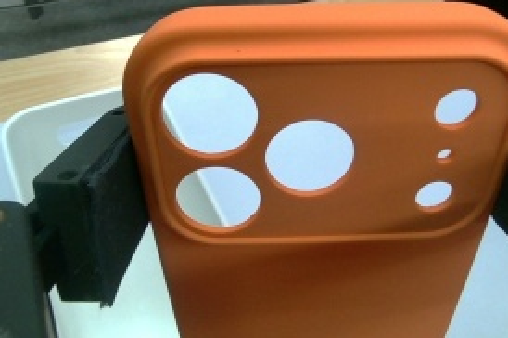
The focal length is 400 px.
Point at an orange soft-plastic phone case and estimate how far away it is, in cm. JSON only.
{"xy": [343, 264], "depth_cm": 8.3}
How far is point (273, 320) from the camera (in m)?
0.092
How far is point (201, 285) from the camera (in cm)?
8.6
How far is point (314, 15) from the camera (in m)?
0.061
